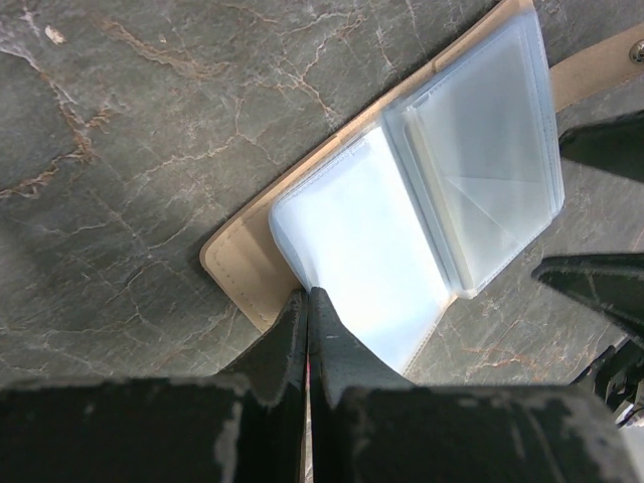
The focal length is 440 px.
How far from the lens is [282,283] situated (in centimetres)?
14.7

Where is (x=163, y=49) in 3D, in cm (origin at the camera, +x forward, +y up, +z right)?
(10.6, 4.7, -3.9)

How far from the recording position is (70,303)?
4.43 inches

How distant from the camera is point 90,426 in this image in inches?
1.23

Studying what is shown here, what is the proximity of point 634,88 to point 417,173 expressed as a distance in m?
0.170

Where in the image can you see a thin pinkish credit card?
(308, 377)

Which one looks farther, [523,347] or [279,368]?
[523,347]

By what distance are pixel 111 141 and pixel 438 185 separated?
4.31 inches

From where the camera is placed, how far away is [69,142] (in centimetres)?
10.1

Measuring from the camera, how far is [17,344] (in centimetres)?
10.8

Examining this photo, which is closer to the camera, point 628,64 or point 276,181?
point 276,181

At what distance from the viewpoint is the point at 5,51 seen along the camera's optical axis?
0.294 feet

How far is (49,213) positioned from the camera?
10.3 cm

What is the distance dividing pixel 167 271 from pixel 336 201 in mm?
58

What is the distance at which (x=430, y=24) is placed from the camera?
149 millimetres

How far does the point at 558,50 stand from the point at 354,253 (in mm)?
133

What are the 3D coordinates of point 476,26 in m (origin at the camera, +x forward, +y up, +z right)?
(0.157, 0.078, 0.056)

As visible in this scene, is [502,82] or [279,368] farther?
[502,82]
